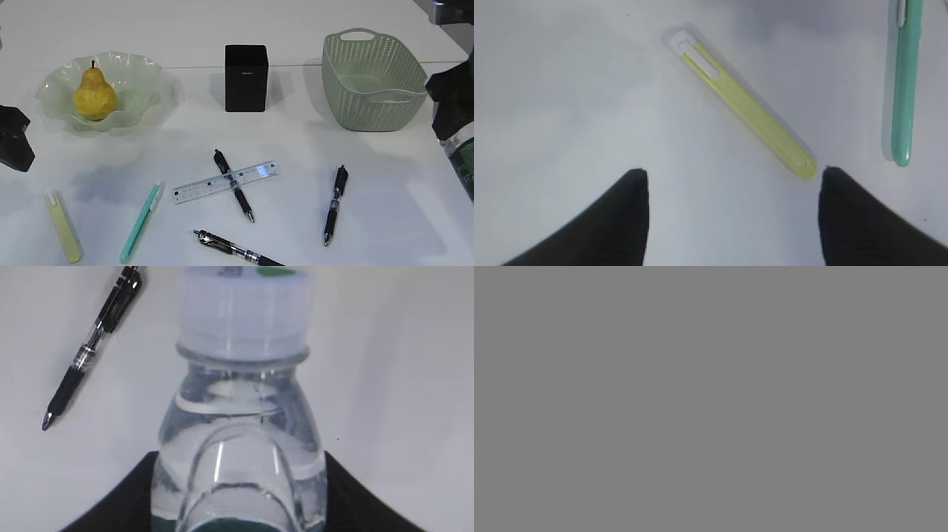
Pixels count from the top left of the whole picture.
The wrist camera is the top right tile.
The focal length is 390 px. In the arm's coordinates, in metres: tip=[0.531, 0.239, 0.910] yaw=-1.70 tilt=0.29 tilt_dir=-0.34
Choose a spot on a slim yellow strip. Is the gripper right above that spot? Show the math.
Slim yellow strip: pixel (742, 107)
Spot straight below the gripper: (718, 124)
Offset right in the picture ≈ 0.015 m
Offset up in the picture ≈ 0.013 m
Picture right, in the arm's axes = (cos(yaw), sin(yaw)) = (cos(-1.70), sin(-1.70)) = (-0.129, -0.992)
Picture up, in the arm's axes = (-sin(yaw), cos(yaw)) = (0.992, -0.129)
Move = offset right × picture right + offset up × picture up = 0.015 × (-0.129, -0.992) + 0.013 × (0.992, -0.129) = (0.011, -0.017) m
Goal = tip + move = (0.531, 0.239) + (0.011, -0.017) = (0.542, 0.222) m
Distance to move = √(0.011² + (-0.017)²) = 0.02025 m
Lined up (within 0.02 m)? 0.02025 ≥ 0.02, so no
